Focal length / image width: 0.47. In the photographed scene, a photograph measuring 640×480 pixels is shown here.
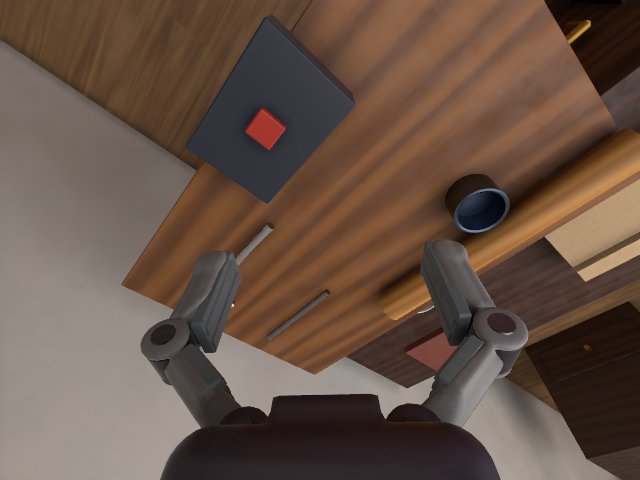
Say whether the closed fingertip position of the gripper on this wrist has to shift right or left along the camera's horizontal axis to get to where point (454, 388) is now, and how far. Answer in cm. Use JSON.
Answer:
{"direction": "right", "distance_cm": 2.7}

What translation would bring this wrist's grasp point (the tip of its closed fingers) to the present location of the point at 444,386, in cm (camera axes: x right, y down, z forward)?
(2.6, 2.7, -4.7)

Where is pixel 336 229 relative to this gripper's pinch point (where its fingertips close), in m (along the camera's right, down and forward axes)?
(0.019, -0.022, 0.299)

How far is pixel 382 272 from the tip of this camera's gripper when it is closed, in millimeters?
360

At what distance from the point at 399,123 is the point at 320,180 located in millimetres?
108

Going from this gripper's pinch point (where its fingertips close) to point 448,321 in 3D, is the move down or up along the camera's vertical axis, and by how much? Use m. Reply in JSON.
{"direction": "down", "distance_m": 0.017}

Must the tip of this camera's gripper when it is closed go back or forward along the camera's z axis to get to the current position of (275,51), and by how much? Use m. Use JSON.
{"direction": "forward", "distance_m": 0.138}

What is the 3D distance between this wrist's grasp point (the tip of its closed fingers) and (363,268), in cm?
34.9

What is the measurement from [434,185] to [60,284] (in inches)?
30.06

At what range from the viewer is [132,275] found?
18.83 inches

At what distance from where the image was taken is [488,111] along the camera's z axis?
1.061ft

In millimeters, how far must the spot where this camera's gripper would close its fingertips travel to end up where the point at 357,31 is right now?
257

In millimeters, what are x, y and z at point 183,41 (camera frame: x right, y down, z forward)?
(-417, -606, 956)

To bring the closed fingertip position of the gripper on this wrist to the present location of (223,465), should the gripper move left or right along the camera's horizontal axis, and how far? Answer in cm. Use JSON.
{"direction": "left", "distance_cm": 1.9}

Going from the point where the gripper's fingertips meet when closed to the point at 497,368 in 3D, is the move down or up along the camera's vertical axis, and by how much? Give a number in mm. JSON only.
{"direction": "down", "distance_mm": 25}

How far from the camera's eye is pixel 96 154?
36.98 inches

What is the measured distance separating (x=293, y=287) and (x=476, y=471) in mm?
447

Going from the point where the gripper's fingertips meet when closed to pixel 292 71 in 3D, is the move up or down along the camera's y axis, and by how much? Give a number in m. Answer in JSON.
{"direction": "up", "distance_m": 0.151}

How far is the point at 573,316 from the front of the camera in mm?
1714

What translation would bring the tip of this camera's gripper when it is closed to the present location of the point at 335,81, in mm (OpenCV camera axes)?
(11, -151, 163)
